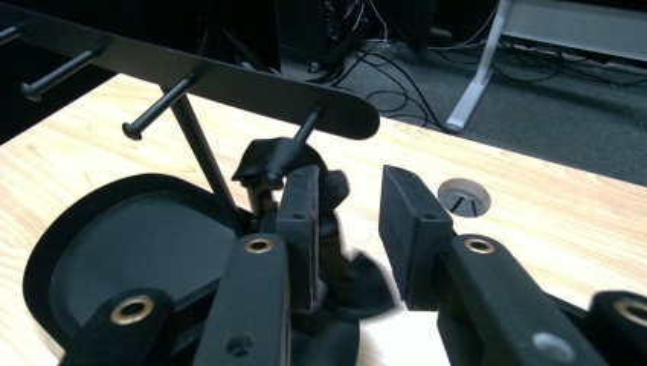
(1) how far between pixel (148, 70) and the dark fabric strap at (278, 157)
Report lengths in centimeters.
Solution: 11.1
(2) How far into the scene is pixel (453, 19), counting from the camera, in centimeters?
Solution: 172.8
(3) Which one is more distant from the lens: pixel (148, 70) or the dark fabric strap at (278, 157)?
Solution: pixel (148, 70)
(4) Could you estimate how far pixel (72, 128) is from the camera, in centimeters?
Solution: 44.3
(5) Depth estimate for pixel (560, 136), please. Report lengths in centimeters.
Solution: 129.3
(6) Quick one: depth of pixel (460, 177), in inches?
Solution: 13.5
